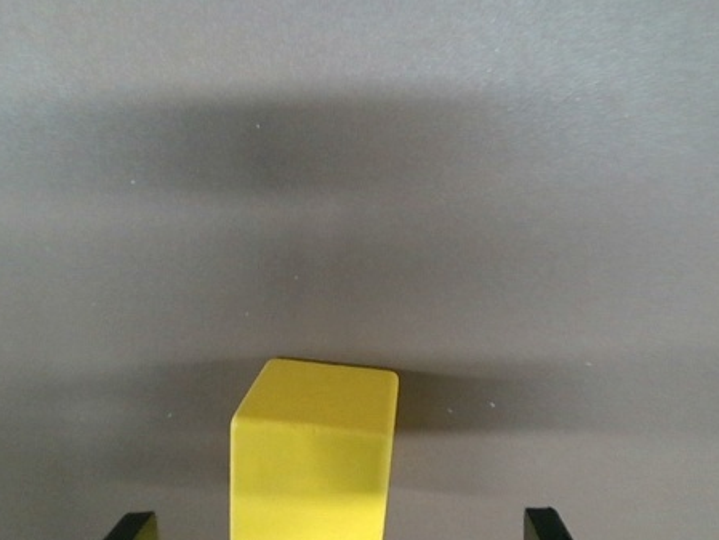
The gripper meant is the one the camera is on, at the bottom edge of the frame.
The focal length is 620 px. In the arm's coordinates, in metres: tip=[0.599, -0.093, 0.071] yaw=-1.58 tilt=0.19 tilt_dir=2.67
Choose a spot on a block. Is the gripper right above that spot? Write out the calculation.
Block: at (313, 462)
Going straight down, the gripper lands at: (356, 459)
Offset right in the image ≈ -0.014 m
Offset up in the image ≈ -0.001 m
Image right, in the arm's axes = (cos(yaw), sin(yaw)) = (cos(-1.58), sin(-1.58)) = (-0.009, -1.000)
Image up, in the arm's axes = (-sin(yaw), cos(yaw)) = (1.000, -0.009)
Move = offset right * image right + offset up * image up = -0.014 * (-0.009, -1.000) + (-0.001) * (1.000, -0.009) = (-0.001, 0.014) m
Goal = tip + move = (0.599, -0.093) + (-0.001, 0.014) = (0.598, -0.079) m
Length of the move = sqrt((-0.001)^2 + 0.014^2) = 0.014 m
Lined up (within 0.02 m)? 0.014 < 0.02, so yes
